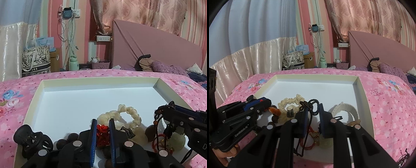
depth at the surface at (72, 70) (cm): 115.0
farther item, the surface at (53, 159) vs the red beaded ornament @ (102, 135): red beaded ornament @ (102, 135)
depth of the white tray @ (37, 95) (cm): 20.3
